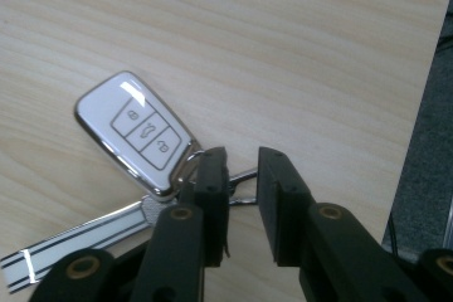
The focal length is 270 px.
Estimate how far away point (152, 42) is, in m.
0.15
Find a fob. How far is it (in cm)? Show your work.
Position in the image: (125, 116)
Opposite edges: (96, 88), (185, 177)
Span in pixels = sqrt((185 - 96)^2 + (177 - 88)^2) = 126 px
Physical span: about 6.0 cm
Distance = focal length * physical span / span in pixels = 270 * 6.0 / 126 = 12.9 cm
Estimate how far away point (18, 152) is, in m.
0.15
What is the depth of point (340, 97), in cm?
14.6
